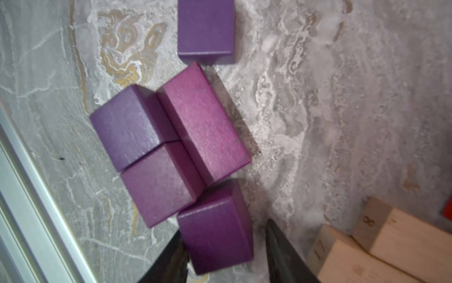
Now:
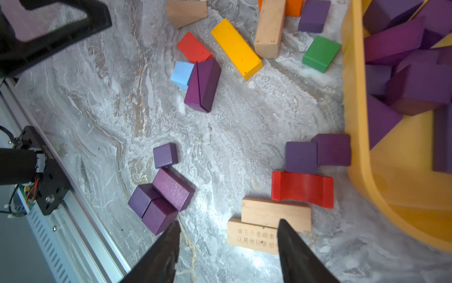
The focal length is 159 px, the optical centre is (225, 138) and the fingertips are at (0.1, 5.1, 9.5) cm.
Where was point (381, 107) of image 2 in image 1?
out of view
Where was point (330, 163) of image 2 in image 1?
out of view
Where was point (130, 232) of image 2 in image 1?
[80, 169]
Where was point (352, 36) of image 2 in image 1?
out of view
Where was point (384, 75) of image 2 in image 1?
out of view
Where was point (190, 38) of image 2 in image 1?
out of view
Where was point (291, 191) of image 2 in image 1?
out of view
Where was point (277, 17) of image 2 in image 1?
out of view
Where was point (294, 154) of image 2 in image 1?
out of view
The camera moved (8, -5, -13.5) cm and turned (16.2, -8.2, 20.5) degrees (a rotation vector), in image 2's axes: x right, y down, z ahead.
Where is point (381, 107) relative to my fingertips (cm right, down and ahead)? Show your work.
Match in image 1: out of view, so can't triangulate
Depth by eye ≈ 14.7 cm
Right of the camera ≈ 14.4 cm
Down from the camera ≈ -2.7 cm
From the fingertips = (right, down, depth) − fingertips = (14.4, -2.7, 14.7) − (0.1, 5.1, 9.5) = (14.3, -7.8, 5.2) cm
Between the fingers? no
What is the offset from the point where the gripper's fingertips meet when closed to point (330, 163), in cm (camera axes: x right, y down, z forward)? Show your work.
Match in image 1: out of view, so can't triangulate
Depth by eye ≈ 15.6 cm
Right of the camera ≈ 10.3 cm
Down from the camera ≈ 2.3 cm
From the fingertips = (right, down, depth) − fingertips = (10.3, 2.3, 15.6) − (0.1, 5.1, 9.5) = (10.2, -2.8, 6.1) cm
Between the fingers? no
